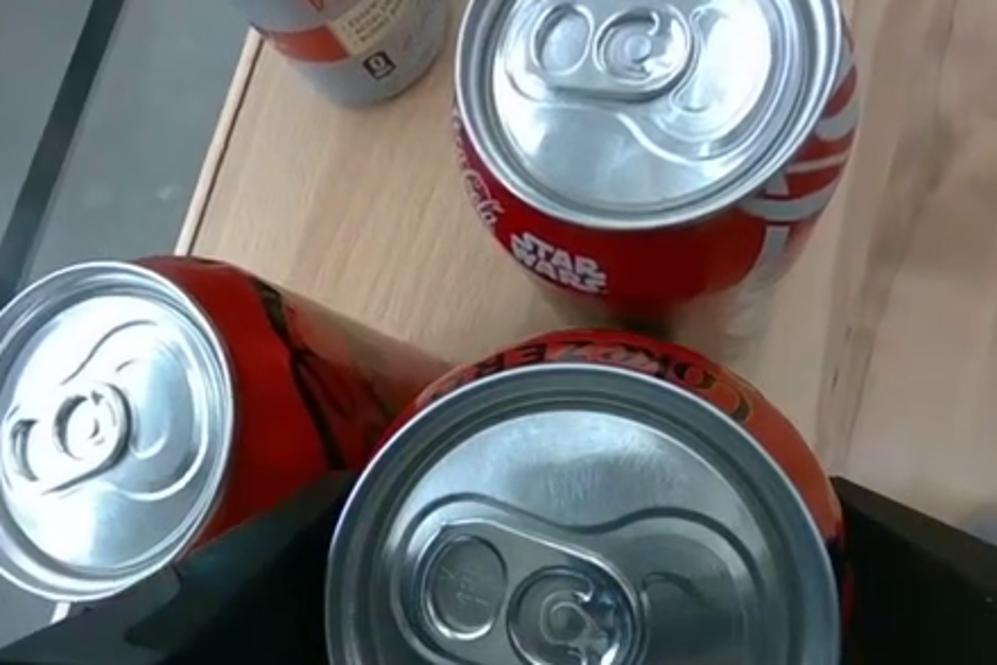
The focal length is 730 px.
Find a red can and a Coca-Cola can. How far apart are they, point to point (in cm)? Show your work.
Red can: at (172, 392), depth ≈ 11.4 cm
Coca-Cola can: at (659, 78), depth ≈ 10.2 cm
Offset across the image ≈ 8.6 cm
Depth offset = 11.4 - 10.2 = 1.2 cm
Distance = √(offset across the image² + depth offset²) = √(8.6² + 1.2²) = 8.7 cm
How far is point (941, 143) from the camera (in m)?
0.252
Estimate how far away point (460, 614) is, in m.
0.079
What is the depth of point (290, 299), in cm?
13.3
